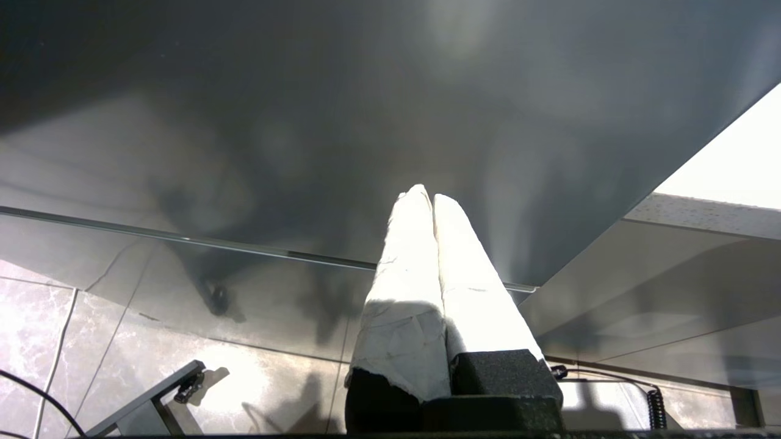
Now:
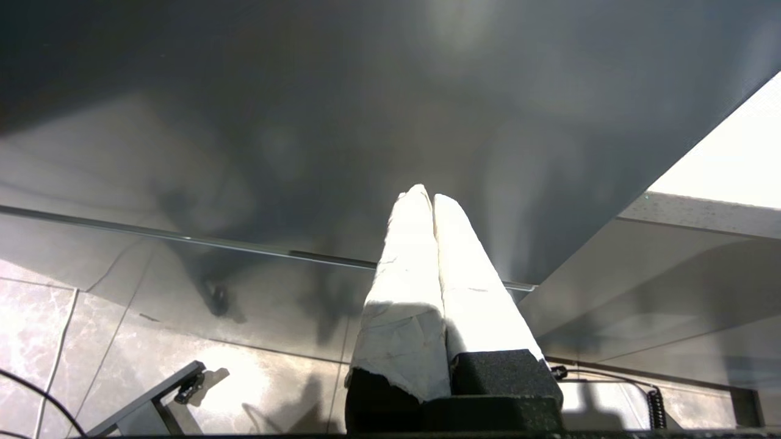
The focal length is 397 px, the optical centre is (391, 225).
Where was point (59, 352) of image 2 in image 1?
[58, 351]
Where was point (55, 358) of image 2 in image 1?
[54, 357]
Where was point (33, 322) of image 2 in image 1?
[32, 321]
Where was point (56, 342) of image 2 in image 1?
[55, 342]
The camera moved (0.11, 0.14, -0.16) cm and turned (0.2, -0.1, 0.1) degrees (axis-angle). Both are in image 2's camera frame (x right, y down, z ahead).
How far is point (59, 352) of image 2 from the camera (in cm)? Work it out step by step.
In image 1: (58, 351)
Lens distortion: small
With the camera's turn undone = (58, 351) rotated by (-0.2, 0.1, -0.1) degrees = (59, 353)
Shift in y = 353 - 352 = 1 px, too small to triangulate
Depth ≈ 80.7 cm
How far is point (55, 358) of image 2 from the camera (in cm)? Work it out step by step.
In image 1: (54, 357)
Lens distortion: small
With the camera's turn undone = (54, 357) rotated by (-0.2, 0.1, -0.1) degrees = (55, 359)
Shift in y = 359 - 358 = 1 px, too small to triangulate
Depth ≈ 80.0 cm
